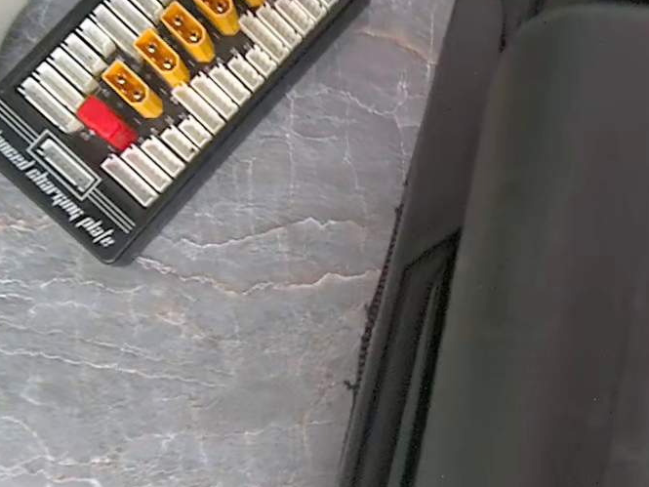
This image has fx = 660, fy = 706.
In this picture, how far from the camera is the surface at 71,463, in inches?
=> 10.6 in.
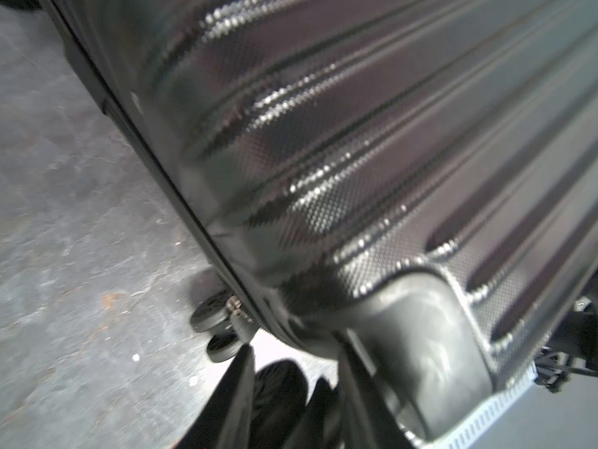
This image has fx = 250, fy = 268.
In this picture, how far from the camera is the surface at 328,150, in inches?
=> 2.8 in.
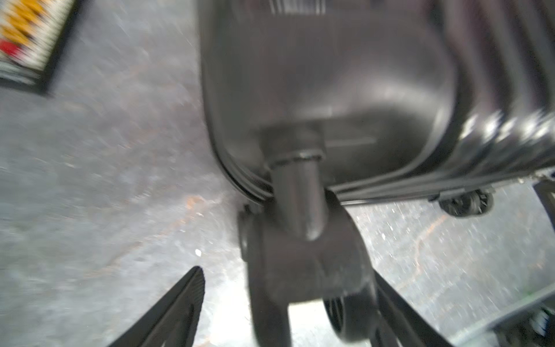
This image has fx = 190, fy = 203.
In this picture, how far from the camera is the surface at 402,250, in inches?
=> 11.9 in.
